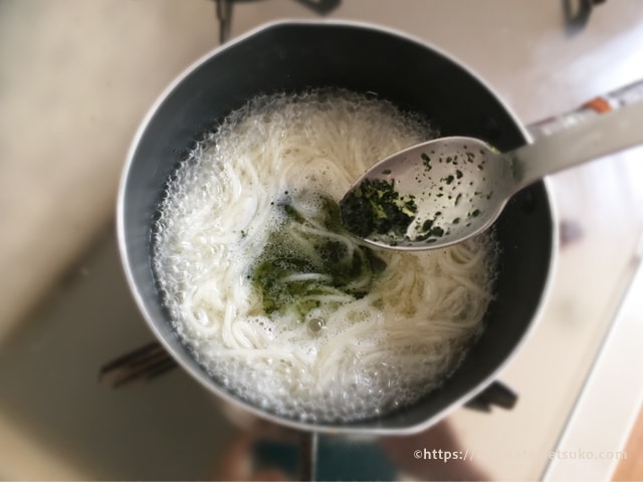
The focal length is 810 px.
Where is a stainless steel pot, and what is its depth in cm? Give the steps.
Position in the image: (359, 73)
Edge pixels: (172, 85), (546, 284)
Size in the image = √((546 - 172)² + (284 - 85)²) = 424 px
Actual size ≈ 17.5 cm
Depth = focal length × actual size / size in the image = 810 × 17.5 / 424 = 33.4 cm
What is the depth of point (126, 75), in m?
0.411
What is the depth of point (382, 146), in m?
0.379
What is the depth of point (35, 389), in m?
0.366
